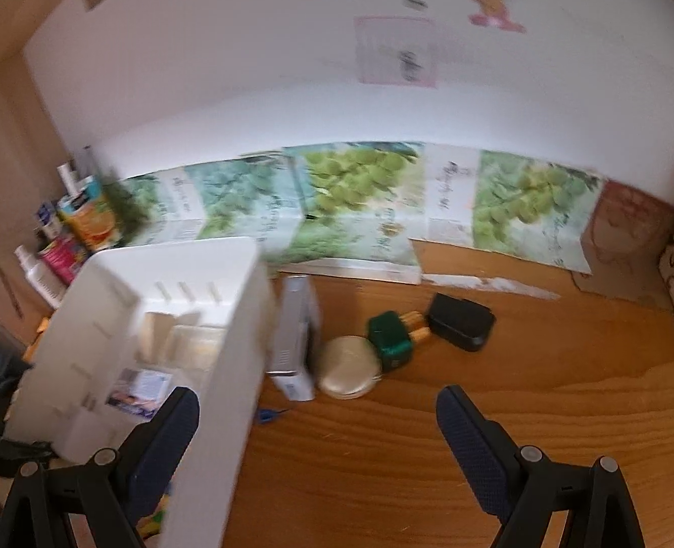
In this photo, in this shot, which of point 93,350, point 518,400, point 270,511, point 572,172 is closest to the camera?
point 270,511

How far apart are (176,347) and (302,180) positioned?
238 millimetres

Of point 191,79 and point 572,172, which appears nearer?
point 572,172

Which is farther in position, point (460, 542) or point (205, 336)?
point (205, 336)

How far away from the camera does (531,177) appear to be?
27.9cm

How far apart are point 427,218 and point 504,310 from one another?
0.486 feet

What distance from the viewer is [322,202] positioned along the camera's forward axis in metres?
0.386

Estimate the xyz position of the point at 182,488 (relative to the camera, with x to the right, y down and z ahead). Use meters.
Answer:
(-0.084, 0.117, 0.126)

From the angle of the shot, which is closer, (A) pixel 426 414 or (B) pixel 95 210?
(A) pixel 426 414

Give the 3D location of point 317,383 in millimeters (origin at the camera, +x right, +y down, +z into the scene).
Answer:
(-16, 90, 246)

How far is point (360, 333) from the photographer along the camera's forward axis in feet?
0.906

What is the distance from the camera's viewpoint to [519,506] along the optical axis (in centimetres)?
4.5

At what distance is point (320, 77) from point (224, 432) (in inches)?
12.60

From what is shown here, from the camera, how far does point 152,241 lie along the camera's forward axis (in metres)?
0.438

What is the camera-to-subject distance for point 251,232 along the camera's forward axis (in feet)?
1.315

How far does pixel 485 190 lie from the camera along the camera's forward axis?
0.314 m

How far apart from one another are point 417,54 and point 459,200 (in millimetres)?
170

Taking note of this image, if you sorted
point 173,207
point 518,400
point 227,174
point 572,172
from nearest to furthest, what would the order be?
point 518,400 → point 572,172 → point 227,174 → point 173,207

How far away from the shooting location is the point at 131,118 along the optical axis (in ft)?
1.070

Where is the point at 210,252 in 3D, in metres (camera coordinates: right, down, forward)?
(-0.115, -0.022, 0.270)

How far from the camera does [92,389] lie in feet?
0.852

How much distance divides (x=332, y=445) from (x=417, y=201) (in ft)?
0.898

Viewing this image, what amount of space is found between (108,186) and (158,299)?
0.283 meters
